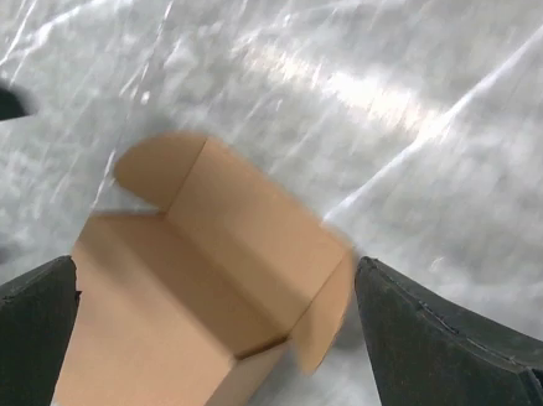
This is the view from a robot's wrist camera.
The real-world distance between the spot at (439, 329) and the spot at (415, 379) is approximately 1.8 centimetres.
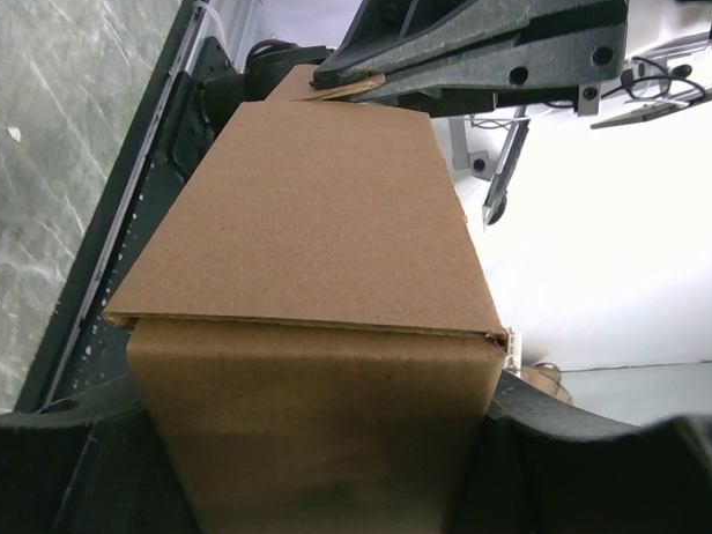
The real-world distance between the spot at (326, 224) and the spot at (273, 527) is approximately 6.1 centimetres.
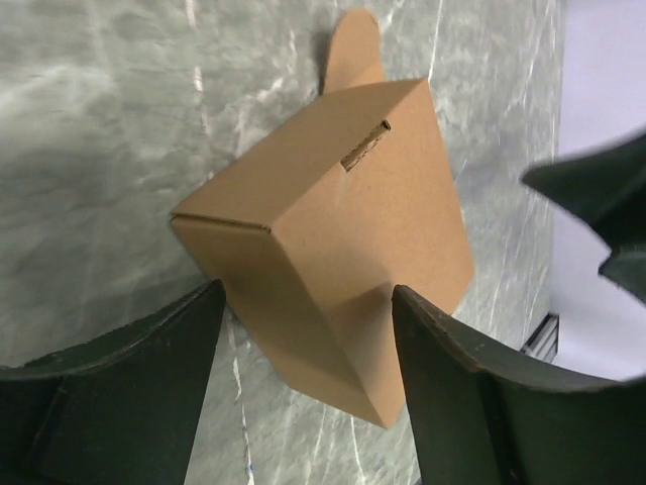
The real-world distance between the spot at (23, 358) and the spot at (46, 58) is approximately 9.2 centimetres.
